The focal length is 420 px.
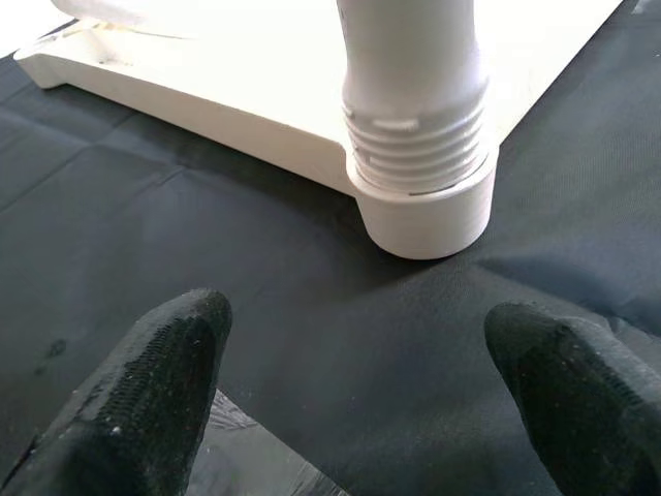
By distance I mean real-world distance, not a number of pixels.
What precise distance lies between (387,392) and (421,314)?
2.7cm

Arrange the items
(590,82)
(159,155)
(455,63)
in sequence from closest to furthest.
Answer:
1. (455,63)
2. (590,82)
3. (159,155)

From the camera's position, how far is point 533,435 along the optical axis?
0.267 ft

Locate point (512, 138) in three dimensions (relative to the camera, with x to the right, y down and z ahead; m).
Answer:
(0.073, -0.045, 0.172)

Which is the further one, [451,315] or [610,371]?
[451,315]

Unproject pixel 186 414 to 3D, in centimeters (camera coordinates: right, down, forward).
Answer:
(-2.6, 3.0, 7.5)

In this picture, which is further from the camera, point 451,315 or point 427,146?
point 451,315

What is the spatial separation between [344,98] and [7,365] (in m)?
0.17

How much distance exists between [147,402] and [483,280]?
10.4 cm

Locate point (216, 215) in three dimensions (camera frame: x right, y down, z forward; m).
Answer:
(-0.054, -0.015, 0.192)

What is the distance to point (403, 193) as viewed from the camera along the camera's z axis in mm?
118

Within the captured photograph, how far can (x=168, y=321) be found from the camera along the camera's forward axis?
0.248 ft

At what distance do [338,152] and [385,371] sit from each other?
3.28 inches

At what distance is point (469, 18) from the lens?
0.09 metres

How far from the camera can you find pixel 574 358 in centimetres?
6.8

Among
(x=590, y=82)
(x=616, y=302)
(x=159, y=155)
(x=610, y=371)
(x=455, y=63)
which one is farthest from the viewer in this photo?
(x=159, y=155)

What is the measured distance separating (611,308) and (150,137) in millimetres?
258

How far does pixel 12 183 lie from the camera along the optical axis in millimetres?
269

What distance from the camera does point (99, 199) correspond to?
230 mm

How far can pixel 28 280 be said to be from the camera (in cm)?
19.7

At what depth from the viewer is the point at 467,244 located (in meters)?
0.14

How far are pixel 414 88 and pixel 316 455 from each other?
0.10 m

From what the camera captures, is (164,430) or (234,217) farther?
(234,217)
